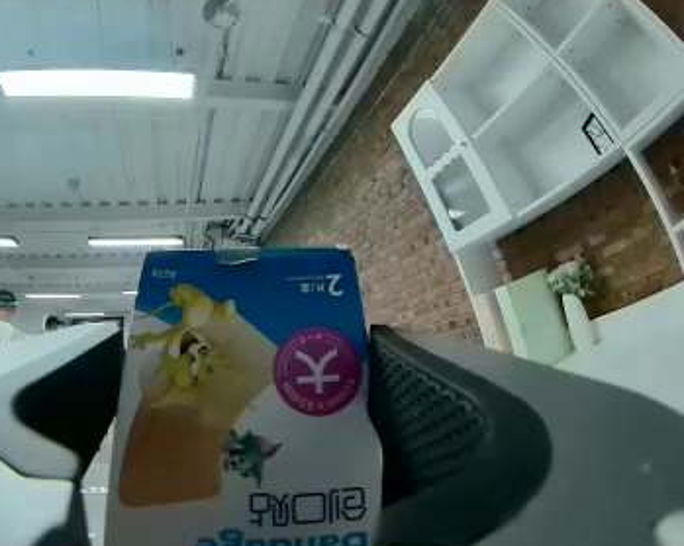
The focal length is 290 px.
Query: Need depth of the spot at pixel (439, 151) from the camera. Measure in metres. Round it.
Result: 1.2 metres.
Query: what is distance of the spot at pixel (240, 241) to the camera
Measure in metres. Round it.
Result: 3.9 metres.
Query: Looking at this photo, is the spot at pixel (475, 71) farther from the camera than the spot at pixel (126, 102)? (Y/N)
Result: N.
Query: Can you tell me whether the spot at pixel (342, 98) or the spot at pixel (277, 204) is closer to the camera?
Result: The spot at pixel (342, 98).
